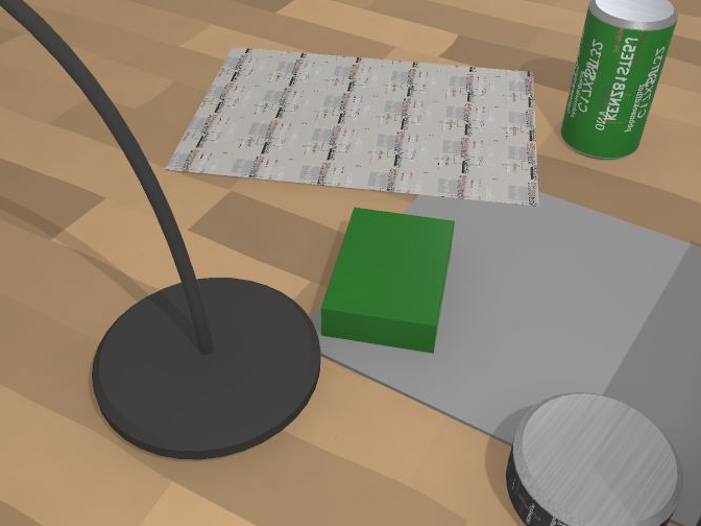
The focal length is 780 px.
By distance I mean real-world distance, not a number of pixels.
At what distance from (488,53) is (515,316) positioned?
1.203 feet

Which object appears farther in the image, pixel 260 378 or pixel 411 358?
pixel 411 358

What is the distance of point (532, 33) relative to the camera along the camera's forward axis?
32.21 inches

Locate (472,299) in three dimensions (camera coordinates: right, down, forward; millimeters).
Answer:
(82, 24, 526)

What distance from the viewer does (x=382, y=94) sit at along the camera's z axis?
72.0cm

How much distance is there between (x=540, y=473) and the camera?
0.39 meters

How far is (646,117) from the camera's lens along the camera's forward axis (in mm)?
634

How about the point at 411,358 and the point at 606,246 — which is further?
the point at 606,246

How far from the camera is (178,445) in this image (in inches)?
16.62

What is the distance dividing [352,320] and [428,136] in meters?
0.24

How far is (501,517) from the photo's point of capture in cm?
41.1

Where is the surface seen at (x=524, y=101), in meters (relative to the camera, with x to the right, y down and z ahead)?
(0.158, -0.147, 0.713)

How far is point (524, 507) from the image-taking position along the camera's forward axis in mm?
395

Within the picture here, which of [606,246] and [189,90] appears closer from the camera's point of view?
[606,246]

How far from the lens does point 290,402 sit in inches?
17.39

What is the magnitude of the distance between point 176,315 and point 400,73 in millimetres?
371

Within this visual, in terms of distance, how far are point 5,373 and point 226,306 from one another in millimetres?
139

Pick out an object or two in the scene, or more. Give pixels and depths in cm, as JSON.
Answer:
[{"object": "can", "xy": [617, 75], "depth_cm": 59.6}, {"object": "box", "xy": [389, 280], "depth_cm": 50.1}]
